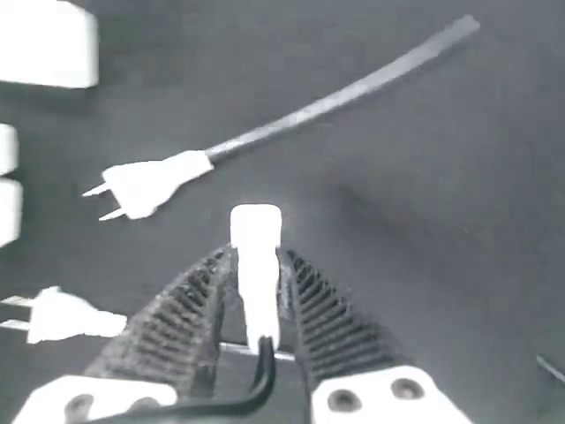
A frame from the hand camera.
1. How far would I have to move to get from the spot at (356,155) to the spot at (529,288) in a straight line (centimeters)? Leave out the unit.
11.7
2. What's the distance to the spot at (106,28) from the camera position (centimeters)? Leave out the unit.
16.8
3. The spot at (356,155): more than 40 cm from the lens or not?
No.
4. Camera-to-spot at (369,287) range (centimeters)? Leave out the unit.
20.3
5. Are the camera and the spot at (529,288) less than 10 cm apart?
No.
